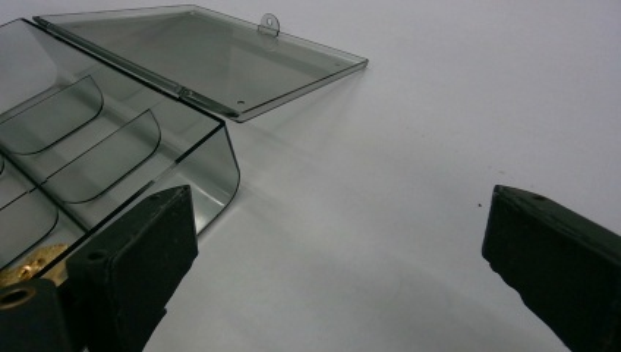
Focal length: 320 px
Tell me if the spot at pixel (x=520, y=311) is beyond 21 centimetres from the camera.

No

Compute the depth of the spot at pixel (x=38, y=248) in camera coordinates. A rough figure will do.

14 centimetres

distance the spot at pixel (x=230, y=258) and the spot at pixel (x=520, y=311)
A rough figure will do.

11 centimetres

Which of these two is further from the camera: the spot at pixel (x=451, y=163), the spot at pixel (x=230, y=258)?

The spot at pixel (x=451, y=163)

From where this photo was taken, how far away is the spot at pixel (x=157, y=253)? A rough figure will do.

7 centimetres

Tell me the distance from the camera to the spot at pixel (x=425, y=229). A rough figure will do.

14 centimetres

